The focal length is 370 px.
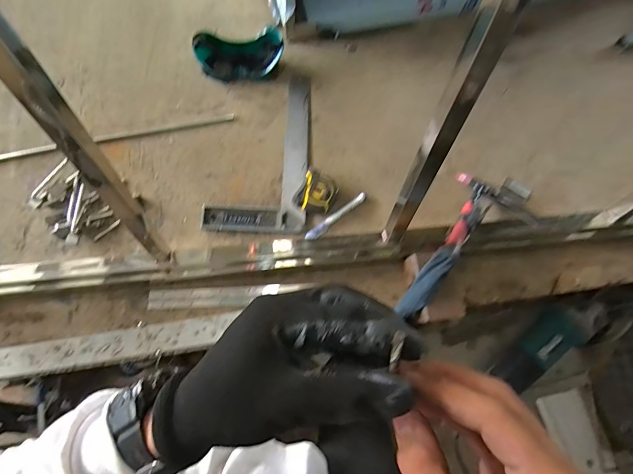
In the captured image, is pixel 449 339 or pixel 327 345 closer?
pixel 327 345

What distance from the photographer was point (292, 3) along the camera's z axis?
2.338ft

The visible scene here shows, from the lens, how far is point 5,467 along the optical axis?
0.233m

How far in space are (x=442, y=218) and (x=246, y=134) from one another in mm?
409

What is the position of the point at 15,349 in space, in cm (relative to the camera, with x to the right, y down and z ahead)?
(-50.1, 18.8, 56.8)

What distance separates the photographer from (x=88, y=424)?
232mm

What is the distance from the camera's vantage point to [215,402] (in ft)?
0.659

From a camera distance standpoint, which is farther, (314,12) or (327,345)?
(314,12)

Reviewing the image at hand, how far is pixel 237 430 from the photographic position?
200 millimetres

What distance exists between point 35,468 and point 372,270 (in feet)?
1.719

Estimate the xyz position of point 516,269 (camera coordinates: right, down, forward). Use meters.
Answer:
(0.342, 0.057, 0.673)

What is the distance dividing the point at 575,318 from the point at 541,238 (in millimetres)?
177

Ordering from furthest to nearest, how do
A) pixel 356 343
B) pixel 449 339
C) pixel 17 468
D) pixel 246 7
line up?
pixel 246 7 > pixel 449 339 > pixel 17 468 > pixel 356 343

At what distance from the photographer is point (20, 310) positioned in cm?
58.9

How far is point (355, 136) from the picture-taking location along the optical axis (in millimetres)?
741

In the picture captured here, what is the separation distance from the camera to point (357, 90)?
30.43 inches

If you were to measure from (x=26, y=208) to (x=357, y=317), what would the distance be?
0.712m

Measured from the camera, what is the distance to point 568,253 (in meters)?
0.693

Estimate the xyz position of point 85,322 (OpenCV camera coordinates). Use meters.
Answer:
(-0.398, 0.147, 0.598)

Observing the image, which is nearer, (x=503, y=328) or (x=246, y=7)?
(x=503, y=328)

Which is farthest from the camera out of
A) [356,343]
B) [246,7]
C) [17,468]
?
[246,7]

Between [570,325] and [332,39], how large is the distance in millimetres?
733

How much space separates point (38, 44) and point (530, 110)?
1062 millimetres
